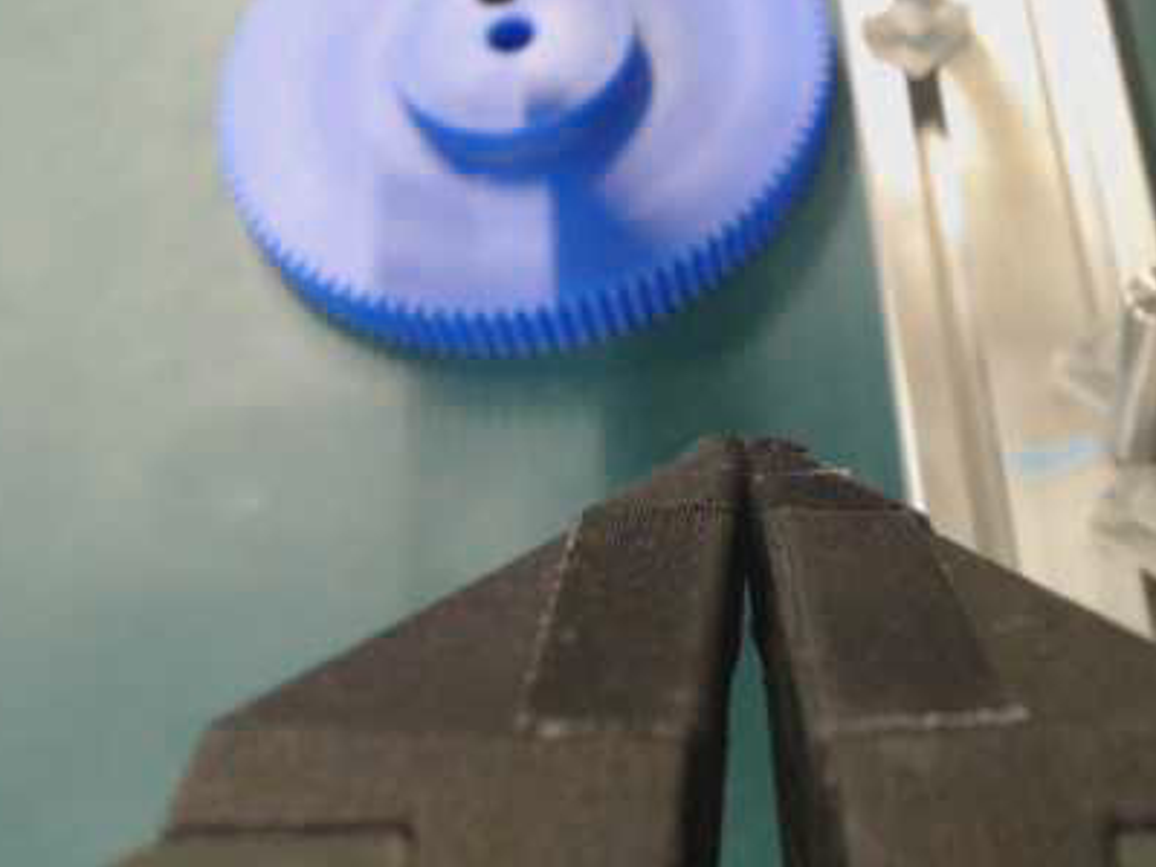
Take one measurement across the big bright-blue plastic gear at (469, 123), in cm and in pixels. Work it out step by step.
Physical size ≈ 13.2 cm
Edges: (229, 188), (828, 28)
Size in pixels = √((828 - 229)² + (188 - 28)²) = 620 px
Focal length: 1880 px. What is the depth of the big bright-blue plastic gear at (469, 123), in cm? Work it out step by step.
Distance = focal length · physical size / size in pixels = 1880 · 13.2 / 620 = 40.0 cm
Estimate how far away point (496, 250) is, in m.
0.382
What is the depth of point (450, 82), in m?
0.391
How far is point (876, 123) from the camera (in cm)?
38.3
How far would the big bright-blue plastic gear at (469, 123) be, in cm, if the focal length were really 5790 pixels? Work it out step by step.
Distance = focal length · physical size / size in pixels = 5790 · 13.2 / 620 = 123.3 cm
